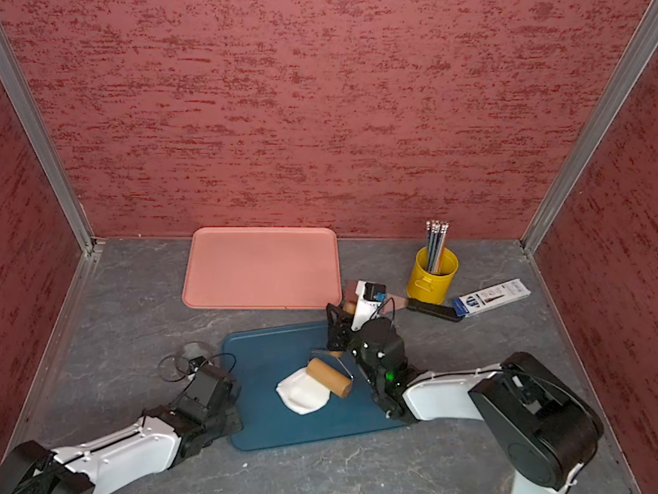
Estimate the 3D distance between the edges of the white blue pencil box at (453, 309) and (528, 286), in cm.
20.1
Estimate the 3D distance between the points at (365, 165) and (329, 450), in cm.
63.7
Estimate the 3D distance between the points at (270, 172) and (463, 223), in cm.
53.6
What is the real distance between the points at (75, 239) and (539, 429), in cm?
114.0
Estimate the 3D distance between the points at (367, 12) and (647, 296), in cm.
73.9
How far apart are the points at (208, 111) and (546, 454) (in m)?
0.855
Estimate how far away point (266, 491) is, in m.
0.836
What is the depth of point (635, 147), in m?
0.903
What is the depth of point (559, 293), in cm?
115.3
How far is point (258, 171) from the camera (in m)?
1.101
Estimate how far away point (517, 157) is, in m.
1.074
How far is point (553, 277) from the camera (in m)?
1.179
